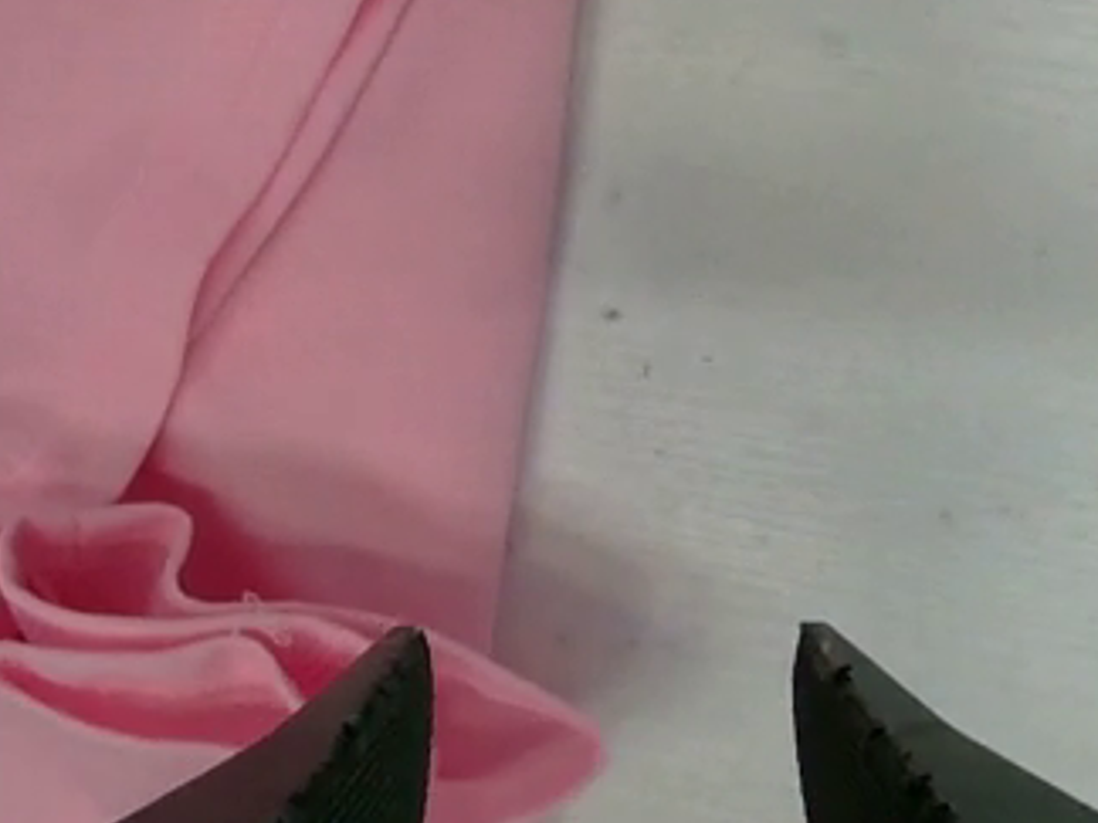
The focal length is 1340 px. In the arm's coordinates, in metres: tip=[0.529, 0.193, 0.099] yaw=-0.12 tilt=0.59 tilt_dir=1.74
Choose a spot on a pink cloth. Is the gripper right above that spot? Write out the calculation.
Pink cloth: pixel (45, 15)
Going straight down, the gripper lands at: (712, 418)
Gap right in the image ≈ -0.112 m
Gap up in the image ≈ 0.066 m
Image right, in the arm's axes = (cos(yaw), sin(yaw)) = (cos(-0.12), sin(-0.12)) = (0.993, -0.120)
Image up, in the arm's axes = (-sin(yaw), cos(yaw)) = (0.120, 0.993)
Move = gap right · image right + gap up · image up = -0.112 · (0.993, -0.120) + 0.066 · (0.120, 0.993) = (-0.103, 0.079) m
Goal = tip + move = (0.529, 0.193) + (-0.103, 0.079) = (0.426, 0.272) m
Length of the move = √((-0.103)² + 0.079²) = 0.130 m
Lined up (within 0.02 m)? 0.130 ≥ 0.02, so no
